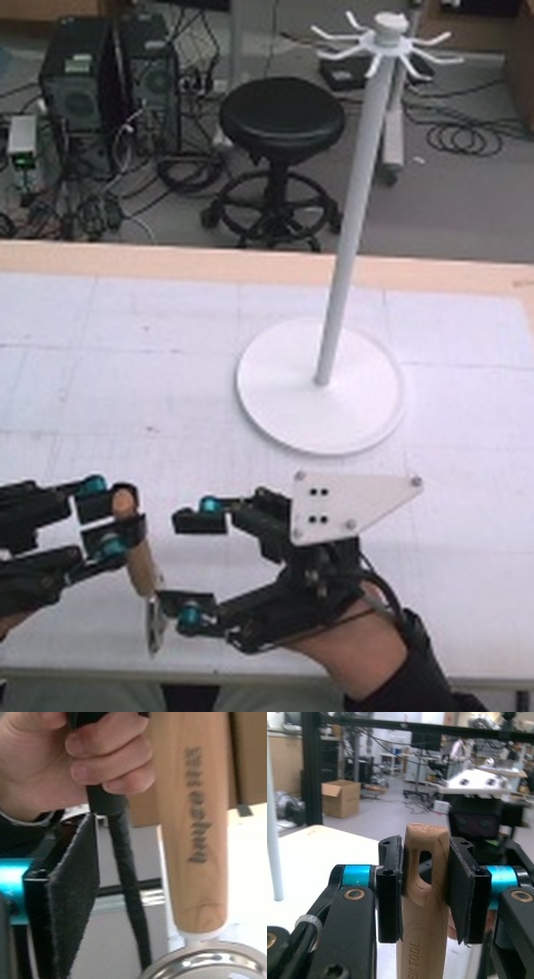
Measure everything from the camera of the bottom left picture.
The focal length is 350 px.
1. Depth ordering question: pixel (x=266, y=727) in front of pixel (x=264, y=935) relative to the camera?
No
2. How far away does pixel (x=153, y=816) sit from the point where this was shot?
2.0 m
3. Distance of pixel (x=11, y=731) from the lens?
0.2 m
